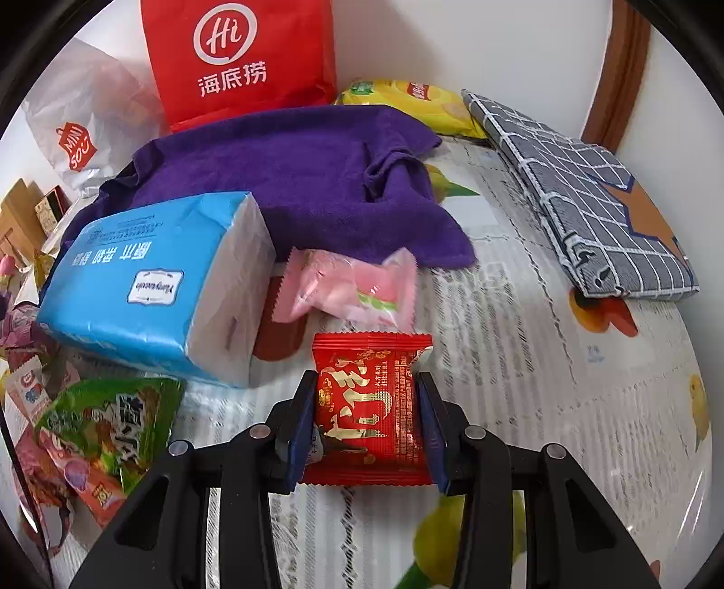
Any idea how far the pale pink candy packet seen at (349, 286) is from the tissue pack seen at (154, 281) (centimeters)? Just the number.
8.6
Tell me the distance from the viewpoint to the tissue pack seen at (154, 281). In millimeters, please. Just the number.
85
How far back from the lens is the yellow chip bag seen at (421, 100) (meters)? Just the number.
0.268
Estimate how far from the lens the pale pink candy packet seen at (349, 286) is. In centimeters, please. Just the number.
12.8
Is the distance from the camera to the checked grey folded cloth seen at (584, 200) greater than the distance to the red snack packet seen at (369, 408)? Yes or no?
yes
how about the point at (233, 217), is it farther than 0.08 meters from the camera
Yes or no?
yes
